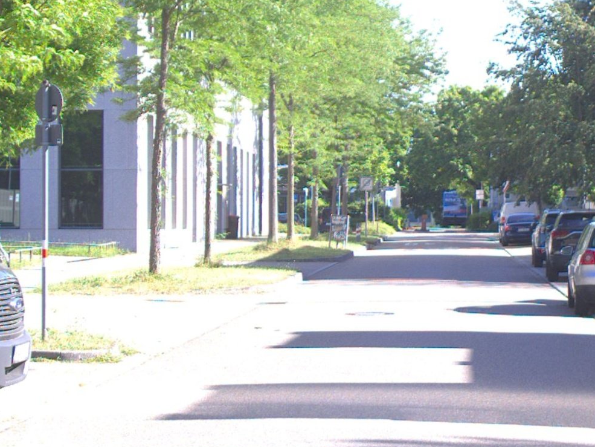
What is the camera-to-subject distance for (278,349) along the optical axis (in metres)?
22.6

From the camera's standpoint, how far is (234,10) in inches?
1539

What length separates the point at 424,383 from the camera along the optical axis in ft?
58.9

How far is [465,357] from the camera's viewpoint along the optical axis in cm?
2129

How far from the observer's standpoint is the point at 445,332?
83.9ft

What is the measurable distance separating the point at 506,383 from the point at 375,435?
4.31 m

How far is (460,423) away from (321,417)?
1048mm

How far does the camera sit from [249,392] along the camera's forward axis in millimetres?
17424

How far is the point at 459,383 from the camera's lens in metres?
18.2

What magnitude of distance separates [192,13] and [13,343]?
25.8 meters

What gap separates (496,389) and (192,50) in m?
23.0

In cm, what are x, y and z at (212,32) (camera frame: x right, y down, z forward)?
(-195, -435, 4764)

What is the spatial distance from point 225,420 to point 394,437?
5.48 ft

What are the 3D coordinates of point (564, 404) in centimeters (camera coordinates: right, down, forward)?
(213, 144, 1650)

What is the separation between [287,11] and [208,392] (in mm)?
24151

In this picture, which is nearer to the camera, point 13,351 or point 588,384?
point 13,351

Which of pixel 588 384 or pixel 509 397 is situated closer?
pixel 509 397

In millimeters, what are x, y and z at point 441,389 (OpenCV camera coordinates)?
(1223, 1403, 17615)

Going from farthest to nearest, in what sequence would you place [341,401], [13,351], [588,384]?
[588,384]
[341,401]
[13,351]

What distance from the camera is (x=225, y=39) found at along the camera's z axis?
152ft

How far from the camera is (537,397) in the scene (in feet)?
55.7

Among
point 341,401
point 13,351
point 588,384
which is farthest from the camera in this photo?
point 588,384
